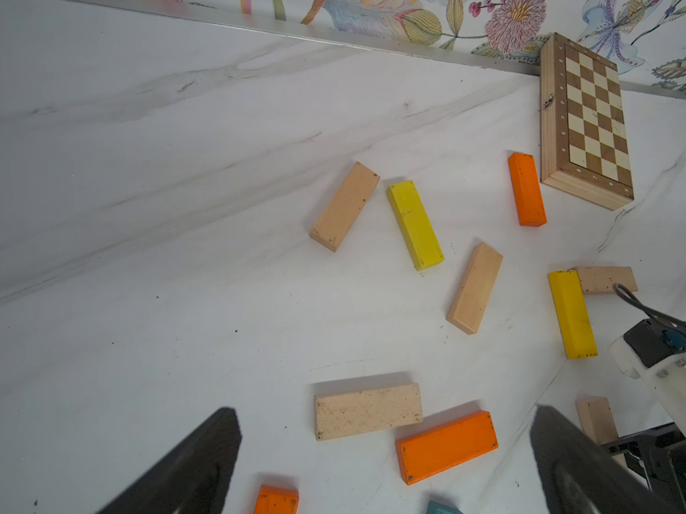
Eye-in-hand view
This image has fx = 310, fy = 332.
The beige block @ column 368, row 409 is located 0.171 m from the end effector's fingertips.
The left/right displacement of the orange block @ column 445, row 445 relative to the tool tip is 0.049 m to the right.
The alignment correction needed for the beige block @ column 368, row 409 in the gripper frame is 0.015 m to the left and 0.132 m down.
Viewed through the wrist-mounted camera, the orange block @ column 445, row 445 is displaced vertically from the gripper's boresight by 0.165 m down.
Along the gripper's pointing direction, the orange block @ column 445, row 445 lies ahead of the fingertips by 0.100 m.
